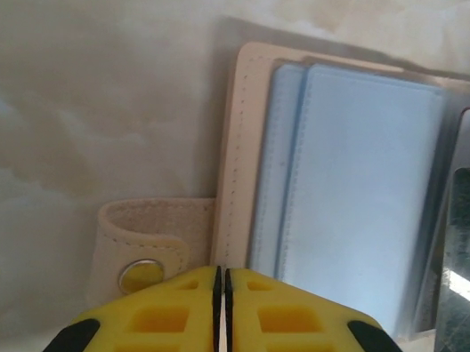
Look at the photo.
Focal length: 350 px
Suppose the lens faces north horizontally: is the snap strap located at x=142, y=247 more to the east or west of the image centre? west
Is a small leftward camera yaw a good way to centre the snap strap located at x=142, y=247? yes
